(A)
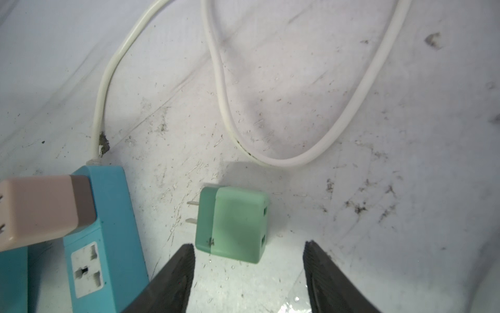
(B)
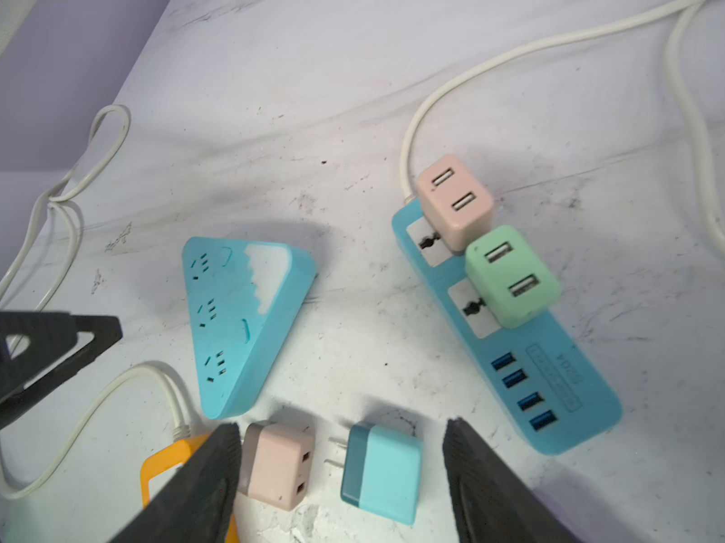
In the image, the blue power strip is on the right.
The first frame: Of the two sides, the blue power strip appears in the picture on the left.
